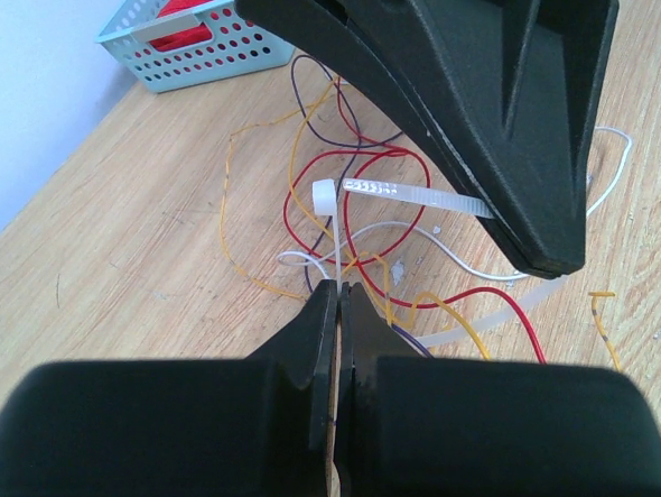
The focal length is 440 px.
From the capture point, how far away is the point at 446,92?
0.332ft

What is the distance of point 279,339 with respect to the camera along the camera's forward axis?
0.306ft

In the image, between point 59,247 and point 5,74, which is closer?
point 59,247

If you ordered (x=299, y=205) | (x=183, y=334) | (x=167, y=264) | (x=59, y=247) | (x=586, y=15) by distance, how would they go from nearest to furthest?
(x=586, y=15) → (x=183, y=334) → (x=299, y=205) → (x=167, y=264) → (x=59, y=247)

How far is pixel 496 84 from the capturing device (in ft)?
0.338

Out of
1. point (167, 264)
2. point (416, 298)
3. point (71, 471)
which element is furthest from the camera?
point (167, 264)

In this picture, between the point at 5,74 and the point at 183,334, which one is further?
the point at 5,74

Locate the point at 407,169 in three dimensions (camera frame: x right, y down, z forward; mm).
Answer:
(53, -54, 301)

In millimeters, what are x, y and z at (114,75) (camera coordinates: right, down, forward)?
(-293, -235, 594)

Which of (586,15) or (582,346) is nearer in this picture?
(586,15)

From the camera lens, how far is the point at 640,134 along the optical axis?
0.246 meters

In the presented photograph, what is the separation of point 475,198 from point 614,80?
238 millimetres

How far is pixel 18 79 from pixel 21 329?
310 mm

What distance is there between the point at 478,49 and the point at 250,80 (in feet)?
1.285

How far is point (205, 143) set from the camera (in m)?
0.421

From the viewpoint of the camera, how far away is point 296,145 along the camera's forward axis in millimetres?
365

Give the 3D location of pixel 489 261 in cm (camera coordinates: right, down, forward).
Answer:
(8.8, 0.7, 24.1)

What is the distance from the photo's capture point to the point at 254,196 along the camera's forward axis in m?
0.349

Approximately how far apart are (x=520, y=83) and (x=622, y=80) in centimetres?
22.7

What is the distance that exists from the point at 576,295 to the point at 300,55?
0.343 metres

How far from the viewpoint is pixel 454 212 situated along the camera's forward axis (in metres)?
0.267

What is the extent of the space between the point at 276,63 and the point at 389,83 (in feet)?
1.175

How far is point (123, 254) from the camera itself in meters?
0.376
